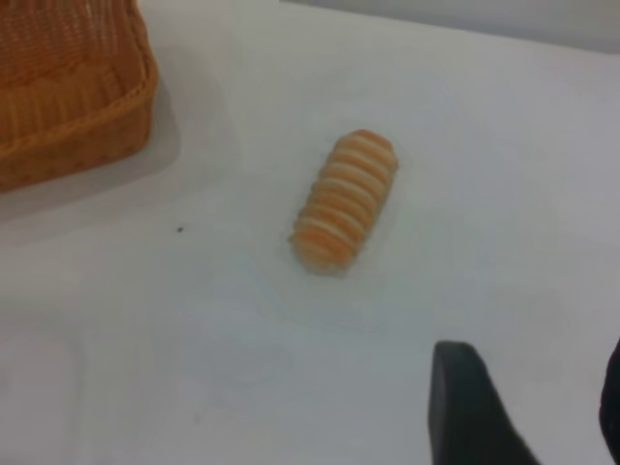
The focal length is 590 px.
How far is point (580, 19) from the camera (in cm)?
63.8
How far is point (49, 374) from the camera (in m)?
0.47
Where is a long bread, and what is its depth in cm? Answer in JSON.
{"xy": [346, 201], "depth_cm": 49.5}
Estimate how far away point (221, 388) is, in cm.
45.8
